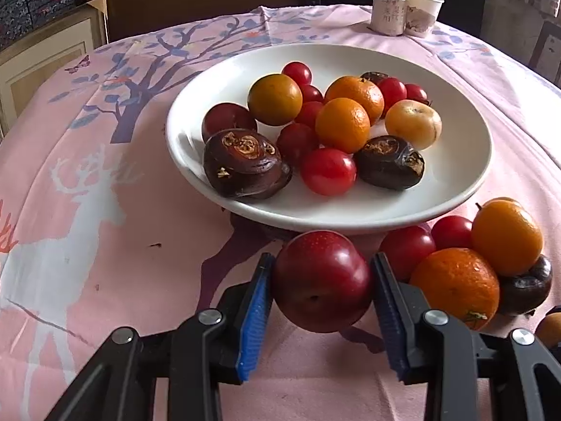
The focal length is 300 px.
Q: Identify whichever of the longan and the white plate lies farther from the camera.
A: the white plate
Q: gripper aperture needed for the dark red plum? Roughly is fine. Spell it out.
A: four centimetres
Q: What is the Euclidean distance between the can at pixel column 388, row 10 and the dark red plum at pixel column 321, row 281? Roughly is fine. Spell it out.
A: fifty-one centimetres
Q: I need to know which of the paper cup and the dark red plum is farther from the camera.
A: the paper cup
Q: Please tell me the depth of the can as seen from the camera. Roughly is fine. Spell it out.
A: forty-six centimetres
